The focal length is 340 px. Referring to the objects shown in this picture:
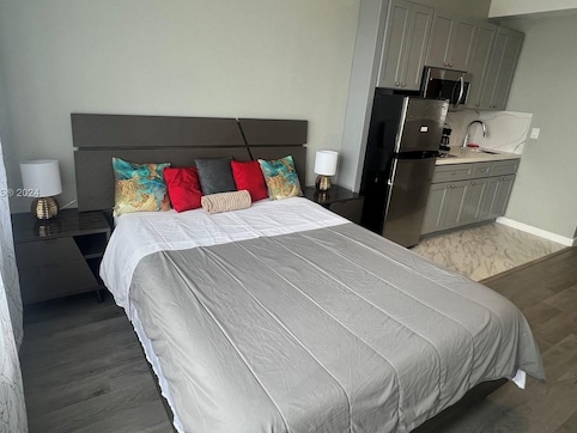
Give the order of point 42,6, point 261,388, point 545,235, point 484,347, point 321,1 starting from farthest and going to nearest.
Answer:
point 545,235 > point 321,1 > point 42,6 > point 484,347 > point 261,388

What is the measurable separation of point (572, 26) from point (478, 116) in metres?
1.30

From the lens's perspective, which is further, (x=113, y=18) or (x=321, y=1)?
(x=321, y=1)

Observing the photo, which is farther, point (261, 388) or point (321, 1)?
point (321, 1)

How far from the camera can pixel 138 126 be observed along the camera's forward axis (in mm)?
2439

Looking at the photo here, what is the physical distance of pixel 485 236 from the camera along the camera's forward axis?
4.31 metres

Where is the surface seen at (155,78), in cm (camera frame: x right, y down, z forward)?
(-101, -104, 243)

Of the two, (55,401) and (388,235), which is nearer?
(55,401)

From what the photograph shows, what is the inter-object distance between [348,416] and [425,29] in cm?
338

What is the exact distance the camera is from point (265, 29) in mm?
2756

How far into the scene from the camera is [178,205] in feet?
7.90

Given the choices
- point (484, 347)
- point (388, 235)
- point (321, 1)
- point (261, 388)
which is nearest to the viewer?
point (261, 388)

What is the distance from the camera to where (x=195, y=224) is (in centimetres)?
223

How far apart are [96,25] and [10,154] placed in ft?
3.38

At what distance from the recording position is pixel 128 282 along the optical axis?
69.0 inches

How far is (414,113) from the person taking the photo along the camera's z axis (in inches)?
124

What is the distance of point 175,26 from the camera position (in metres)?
2.39

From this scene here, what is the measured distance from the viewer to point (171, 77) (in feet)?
8.17

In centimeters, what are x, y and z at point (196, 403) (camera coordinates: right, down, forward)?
(-29, 58, 108)

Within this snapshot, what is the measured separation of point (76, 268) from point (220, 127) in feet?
4.87

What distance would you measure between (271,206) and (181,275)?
1.20 meters

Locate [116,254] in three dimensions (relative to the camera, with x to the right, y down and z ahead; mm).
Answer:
(-1035, 221, 2001)

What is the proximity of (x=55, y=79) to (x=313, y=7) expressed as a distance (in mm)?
2146
